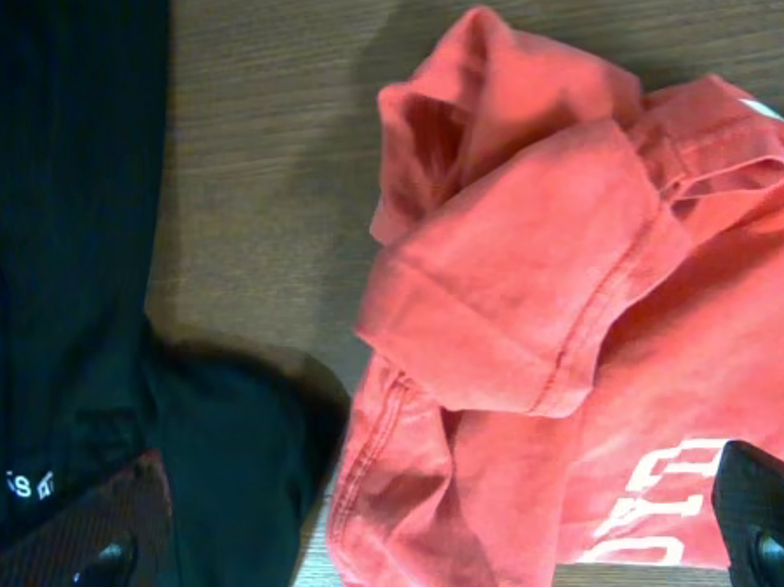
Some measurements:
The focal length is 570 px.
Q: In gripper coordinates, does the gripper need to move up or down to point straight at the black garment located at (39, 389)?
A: down
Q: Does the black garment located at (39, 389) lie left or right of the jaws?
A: left
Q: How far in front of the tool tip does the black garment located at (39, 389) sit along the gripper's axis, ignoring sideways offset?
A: 164 mm
